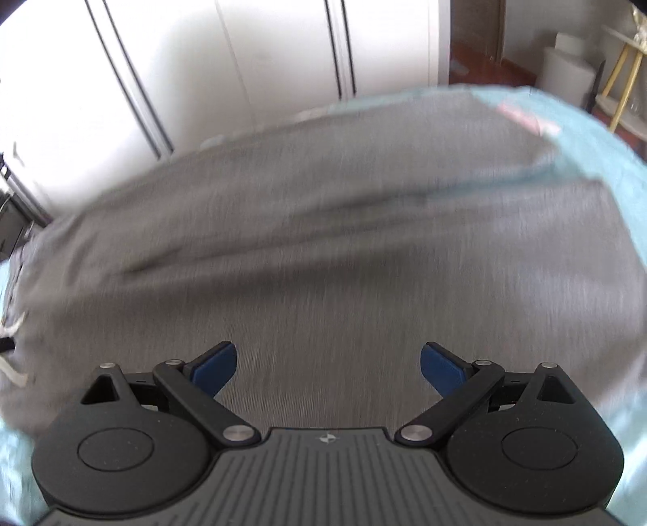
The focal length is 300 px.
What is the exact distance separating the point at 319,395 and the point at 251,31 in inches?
45.53

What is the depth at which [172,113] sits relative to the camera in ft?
3.086

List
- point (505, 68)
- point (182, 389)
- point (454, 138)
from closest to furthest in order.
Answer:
point (182, 389)
point (454, 138)
point (505, 68)

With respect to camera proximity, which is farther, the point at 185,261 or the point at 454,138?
the point at 454,138

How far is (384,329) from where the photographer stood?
0.704ft

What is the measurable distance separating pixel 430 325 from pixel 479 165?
0.188 m

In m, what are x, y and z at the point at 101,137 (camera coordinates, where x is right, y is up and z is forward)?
(-0.964, 0.577, 0.891)

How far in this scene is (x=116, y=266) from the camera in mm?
281

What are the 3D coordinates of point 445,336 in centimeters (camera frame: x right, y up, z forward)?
(8.5, -4.6, 20.3)

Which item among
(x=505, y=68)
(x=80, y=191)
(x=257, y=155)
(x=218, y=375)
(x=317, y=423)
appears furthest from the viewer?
(x=505, y=68)

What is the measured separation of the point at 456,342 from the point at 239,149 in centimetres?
37.2

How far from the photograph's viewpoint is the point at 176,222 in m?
0.318

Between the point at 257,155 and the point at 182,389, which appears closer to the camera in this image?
the point at 182,389

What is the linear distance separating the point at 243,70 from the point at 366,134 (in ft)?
2.895

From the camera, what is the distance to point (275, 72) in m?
0.939

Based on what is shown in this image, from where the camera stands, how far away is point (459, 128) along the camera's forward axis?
1.102ft

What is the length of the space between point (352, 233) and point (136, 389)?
204mm

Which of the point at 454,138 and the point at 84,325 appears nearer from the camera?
the point at 84,325

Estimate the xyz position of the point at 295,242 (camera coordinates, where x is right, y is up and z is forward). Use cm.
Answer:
(-2.8, 2.7, 25.3)

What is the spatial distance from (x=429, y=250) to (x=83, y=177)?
1.496m

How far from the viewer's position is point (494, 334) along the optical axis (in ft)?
0.641

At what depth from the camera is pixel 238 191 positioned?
32.7cm

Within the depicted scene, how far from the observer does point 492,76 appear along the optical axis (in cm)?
159.3
